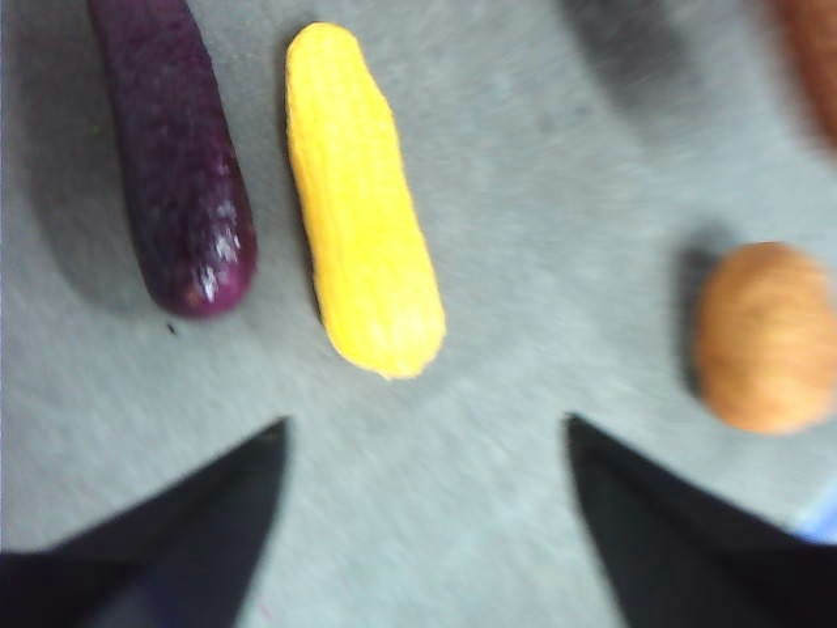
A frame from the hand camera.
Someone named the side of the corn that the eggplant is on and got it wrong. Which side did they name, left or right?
Right
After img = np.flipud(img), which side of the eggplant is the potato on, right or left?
Right
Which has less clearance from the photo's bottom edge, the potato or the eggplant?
The potato
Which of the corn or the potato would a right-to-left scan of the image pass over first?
The potato
